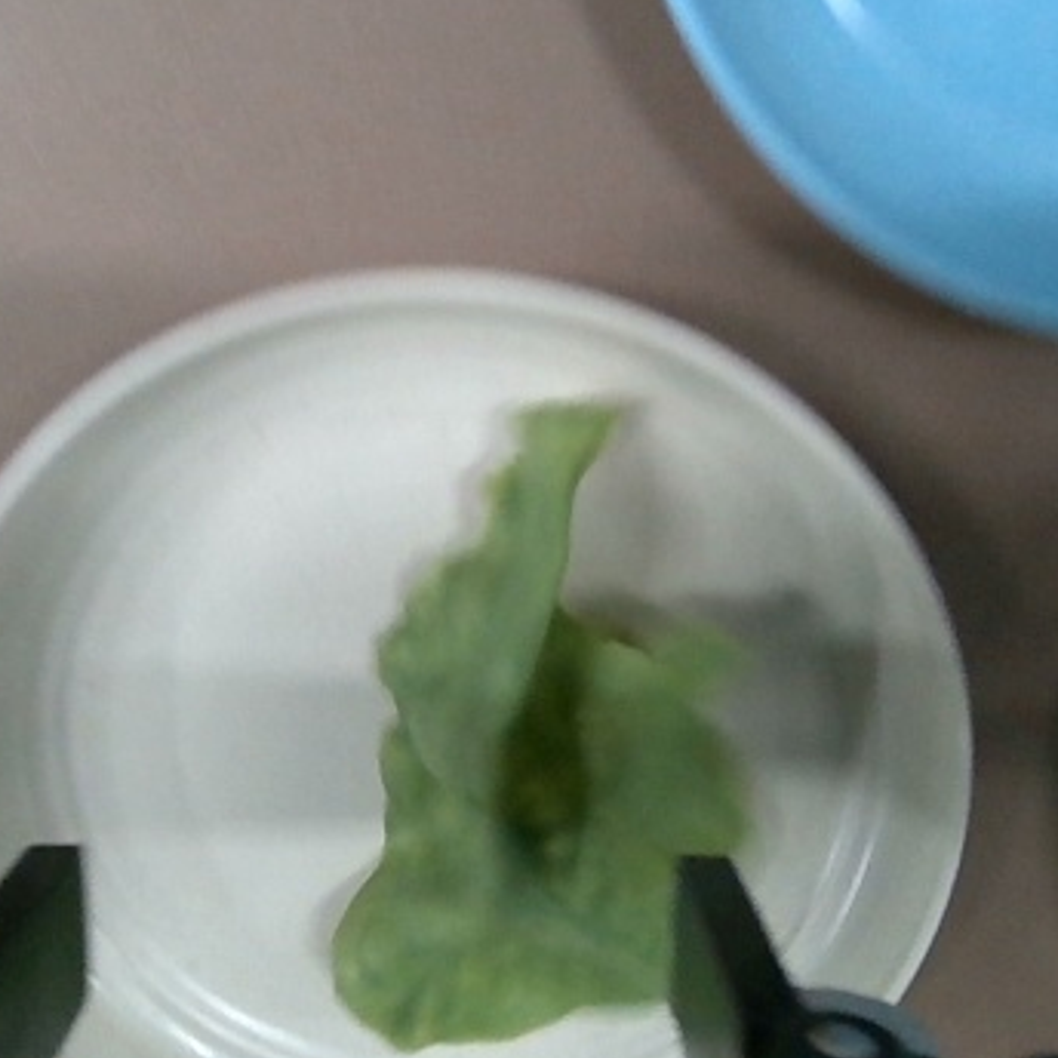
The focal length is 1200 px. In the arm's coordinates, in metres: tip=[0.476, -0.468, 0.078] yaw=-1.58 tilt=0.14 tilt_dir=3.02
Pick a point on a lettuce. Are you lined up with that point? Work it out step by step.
Lettuce: pixel (524, 755)
Going straight down, the gripper lands at: (405, 731)
Offset right in the image ≈ 0.022 m
Offset up in the image ≈ -0.003 m
Image right, in the arm's axes = (cos(yaw), sin(yaw)) = (cos(-1.58), sin(-1.58)) = (-0.009, -1.000)
Image up, in the arm's axes = (-sin(yaw), cos(yaw)) = (1.000, -0.009)
Move = offset right × image right + offset up × image up = 0.022 × (-0.009, -1.000) + (-0.003) × (1.000, -0.009) = (-0.003, -0.022) m
New position = tip + move = (0.476, -0.468) + (-0.003, -0.022) = (0.473, -0.490) m
Distance to move = √((-0.003)² + (-0.022)²) = 0.022 m
Lined up (within 0.02 m)? 0.022 ≥ 0.02, so no
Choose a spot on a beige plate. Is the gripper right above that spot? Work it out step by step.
Beige plate: pixel (112, 650)
Going straight down, the gripper lands at: (405, 731)
Offset right in the image ≈ -0.057 m
Offset up in the image ≈ 0.013 m
Image right, in the arm's axes = (cos(yaw), sin(yaw)) = (cos(-1.58), sin(-1.58)) = (-0.009, -1.000)
Image up, in the arm's axes = (-sin(yaw), cos(yaw)) = (1.000, -0.009)
Move = offset right × image right + offset up × image up = -0.057 × (-0.009, -1.000) + 0.013 × (1.000, -0.009) = (0.014, 0.057) m
New position = tip + move = (0.476, -0.468) + (0.014, 0.057) = (0.490, -0.411) m
Distance to move = √(0.014² + 0.057²) = 0.059 m
Lined up (within 0.02 m)? 0.059 ≥ 0.02, so no
